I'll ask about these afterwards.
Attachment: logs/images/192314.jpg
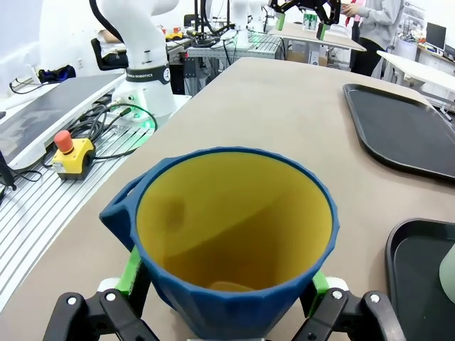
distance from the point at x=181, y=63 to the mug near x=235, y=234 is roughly 91.4 inches
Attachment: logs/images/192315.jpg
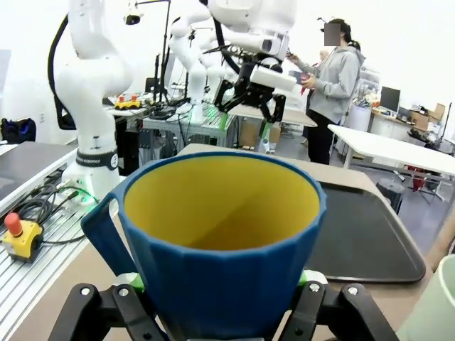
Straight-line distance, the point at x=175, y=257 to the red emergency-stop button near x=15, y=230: 22.0 inches.
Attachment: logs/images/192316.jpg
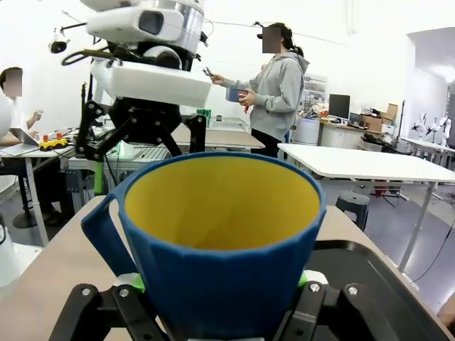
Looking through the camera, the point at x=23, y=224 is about 72.6 inches away.
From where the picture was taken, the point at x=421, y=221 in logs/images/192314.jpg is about 8.3 inches away.
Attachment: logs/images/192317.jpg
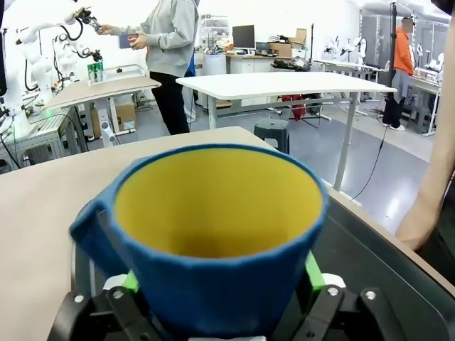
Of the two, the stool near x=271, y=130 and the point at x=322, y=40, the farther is the point at x=322, y=40.
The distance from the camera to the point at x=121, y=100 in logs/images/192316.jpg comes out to 9.8 inches.
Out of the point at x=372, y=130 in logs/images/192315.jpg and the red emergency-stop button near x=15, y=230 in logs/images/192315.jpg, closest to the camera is the red emergency-stop button near x=15, y=230 in logs/images/192315.jpg.
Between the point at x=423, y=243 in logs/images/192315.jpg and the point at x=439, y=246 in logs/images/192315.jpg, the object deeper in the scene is the point at x=423, y=243 in logs/images/192315.jpg.
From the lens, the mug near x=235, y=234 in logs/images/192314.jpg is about 5.7 inches away.
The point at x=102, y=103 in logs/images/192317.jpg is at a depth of 45.2 inches.
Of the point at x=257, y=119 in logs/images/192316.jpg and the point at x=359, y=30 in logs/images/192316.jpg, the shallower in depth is the point at x=257, y=119 in logs/images/192316.jpg.
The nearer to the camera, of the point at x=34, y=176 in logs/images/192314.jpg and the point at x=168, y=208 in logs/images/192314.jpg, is the point at x=168, y=208 in logs/images/192314.jpg.
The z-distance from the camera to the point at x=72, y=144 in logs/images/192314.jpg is 19.5 inches.
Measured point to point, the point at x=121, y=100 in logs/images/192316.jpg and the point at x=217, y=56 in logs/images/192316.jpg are 159.3 inches apart.
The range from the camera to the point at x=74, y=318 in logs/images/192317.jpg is 2.7 inches.
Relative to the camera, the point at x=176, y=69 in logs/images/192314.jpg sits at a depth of 85.2 inches.
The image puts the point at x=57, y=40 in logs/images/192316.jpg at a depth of 60.0 inches.
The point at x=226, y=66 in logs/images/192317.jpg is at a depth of 136.1 inches.
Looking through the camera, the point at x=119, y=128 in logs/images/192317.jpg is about 120.5 inches away.
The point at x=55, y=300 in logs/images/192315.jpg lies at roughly 9.5 inches from the camera.
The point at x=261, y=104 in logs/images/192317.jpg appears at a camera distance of 121.3 inches.
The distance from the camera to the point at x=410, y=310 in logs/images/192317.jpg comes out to 5.8 inches.
